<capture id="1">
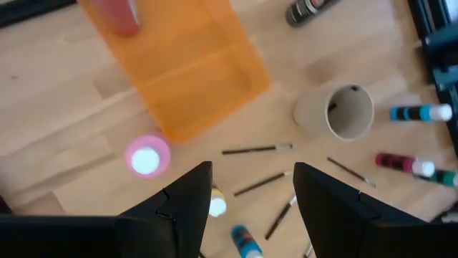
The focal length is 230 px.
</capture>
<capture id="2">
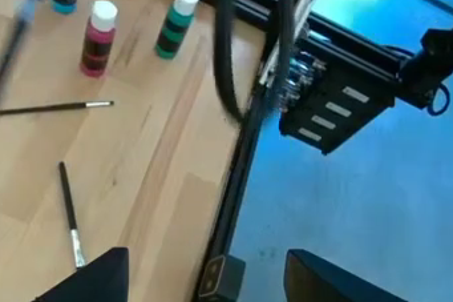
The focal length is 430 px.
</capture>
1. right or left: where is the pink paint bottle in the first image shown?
left
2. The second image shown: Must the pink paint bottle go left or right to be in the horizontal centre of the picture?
right
